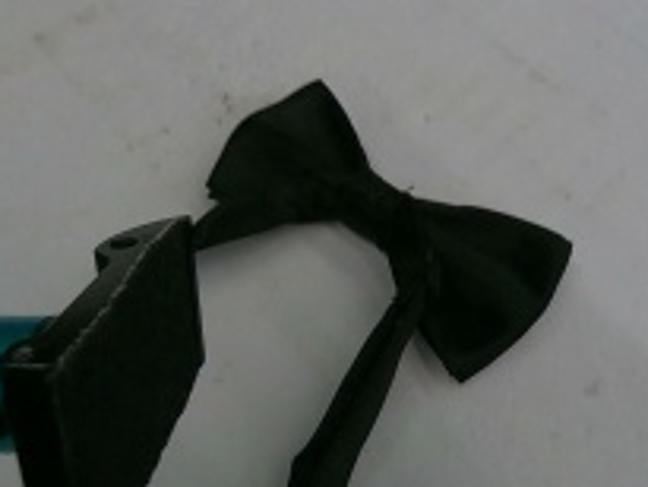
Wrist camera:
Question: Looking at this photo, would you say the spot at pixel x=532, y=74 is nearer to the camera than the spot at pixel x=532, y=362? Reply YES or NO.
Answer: NO

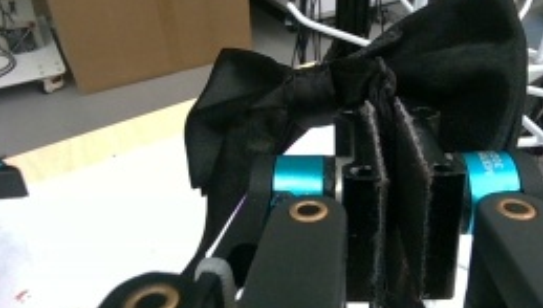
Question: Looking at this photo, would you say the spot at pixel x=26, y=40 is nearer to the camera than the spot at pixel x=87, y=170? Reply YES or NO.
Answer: NO

